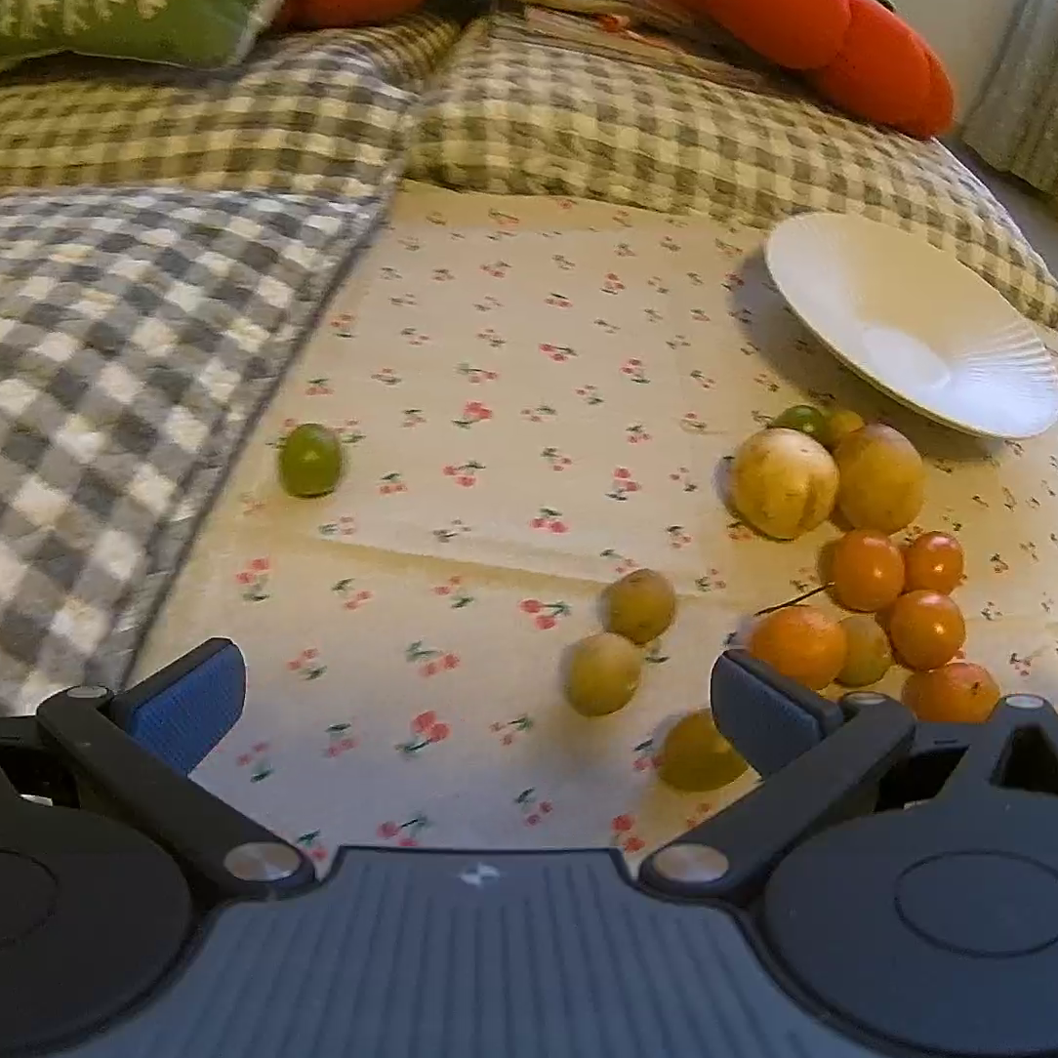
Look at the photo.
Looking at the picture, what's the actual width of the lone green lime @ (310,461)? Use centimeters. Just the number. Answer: 2.8
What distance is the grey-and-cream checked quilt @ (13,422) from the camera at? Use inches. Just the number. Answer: 9.0
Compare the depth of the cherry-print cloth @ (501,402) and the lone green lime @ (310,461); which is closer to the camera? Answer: lone green lime
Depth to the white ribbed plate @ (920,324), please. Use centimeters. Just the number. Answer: 41.6
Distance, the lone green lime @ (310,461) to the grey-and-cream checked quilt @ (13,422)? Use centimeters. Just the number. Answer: 12.1
